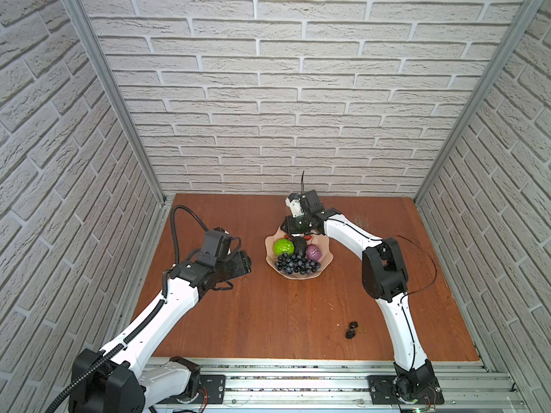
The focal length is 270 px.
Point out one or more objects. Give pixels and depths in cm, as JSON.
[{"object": "dark grape bunch", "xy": [290, 264], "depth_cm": 91.9}, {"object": "dark cherry pair", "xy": [350, 333], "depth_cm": 83.6}]
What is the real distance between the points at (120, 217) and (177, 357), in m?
0.542
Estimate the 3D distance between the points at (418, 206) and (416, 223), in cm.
15.6
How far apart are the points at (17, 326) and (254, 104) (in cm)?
87.5
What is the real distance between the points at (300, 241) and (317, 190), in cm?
33.5
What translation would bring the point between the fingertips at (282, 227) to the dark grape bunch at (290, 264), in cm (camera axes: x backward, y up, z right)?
12.6, -12.3, 2.6
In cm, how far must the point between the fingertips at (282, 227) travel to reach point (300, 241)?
8.8
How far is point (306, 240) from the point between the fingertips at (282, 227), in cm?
10.4
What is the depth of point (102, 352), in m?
0.414
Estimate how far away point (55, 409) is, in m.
0.362
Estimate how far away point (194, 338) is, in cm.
85.1
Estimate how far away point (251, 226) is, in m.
1.142
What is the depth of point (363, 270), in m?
0.654
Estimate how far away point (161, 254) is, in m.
1.051
